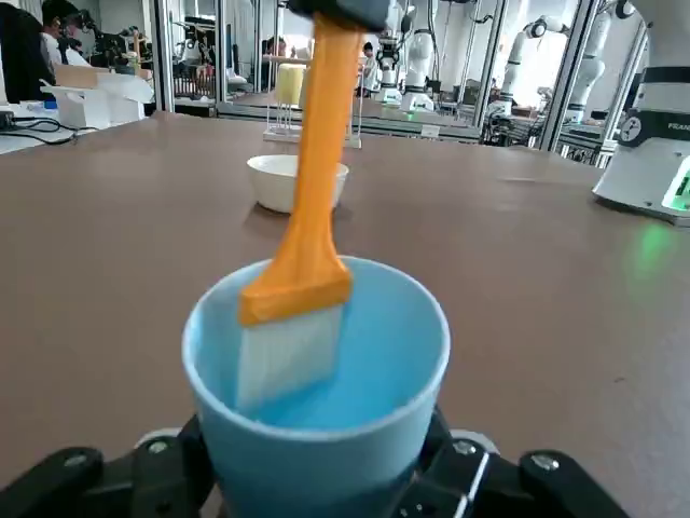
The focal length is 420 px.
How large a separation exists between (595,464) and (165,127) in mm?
1065

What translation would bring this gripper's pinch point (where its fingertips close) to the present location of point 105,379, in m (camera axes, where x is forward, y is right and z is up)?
(0.048, -0.111, -0.006)

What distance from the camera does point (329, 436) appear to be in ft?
0.262

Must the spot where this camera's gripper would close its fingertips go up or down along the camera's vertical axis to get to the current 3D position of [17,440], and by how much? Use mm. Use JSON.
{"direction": "down", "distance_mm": 20}

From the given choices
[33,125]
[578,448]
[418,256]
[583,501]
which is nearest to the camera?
[583,501]

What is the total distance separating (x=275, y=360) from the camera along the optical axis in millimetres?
122

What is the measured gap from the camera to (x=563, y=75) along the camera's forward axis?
1242mm

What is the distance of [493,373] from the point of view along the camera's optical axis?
0.239m

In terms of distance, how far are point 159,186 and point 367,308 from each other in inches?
18.73

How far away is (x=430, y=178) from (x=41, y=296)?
61.3 cm

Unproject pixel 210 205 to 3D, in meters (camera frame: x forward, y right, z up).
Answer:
(0.475, -0.155, 0.068)

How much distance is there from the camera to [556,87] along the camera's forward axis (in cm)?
127.0

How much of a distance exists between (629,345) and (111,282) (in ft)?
1.182

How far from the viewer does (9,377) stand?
7.84 inches

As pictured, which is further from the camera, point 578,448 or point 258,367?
point 578,448

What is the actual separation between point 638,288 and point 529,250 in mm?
103

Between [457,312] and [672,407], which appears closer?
[672,407]

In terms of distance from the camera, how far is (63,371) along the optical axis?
0.206m

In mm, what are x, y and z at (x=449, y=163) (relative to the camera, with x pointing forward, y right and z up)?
(911, 223, 221)

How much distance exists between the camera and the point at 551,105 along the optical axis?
4.250 feet

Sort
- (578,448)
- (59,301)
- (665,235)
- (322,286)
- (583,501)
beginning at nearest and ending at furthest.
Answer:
(583,501) < (322,286) < (578,448) < (59,301) < (665,235)

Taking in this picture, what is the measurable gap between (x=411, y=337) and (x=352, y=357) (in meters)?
0.032

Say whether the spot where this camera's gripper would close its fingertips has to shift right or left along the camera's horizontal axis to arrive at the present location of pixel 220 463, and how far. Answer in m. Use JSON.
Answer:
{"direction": "left", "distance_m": 0.022}

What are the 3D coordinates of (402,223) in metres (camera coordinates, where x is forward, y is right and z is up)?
(0.480, 0.064, 0.047)

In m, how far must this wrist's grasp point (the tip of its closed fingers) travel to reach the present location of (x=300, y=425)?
0.013

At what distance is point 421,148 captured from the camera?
3.576 ft

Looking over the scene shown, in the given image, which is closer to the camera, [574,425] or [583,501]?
[583,501]
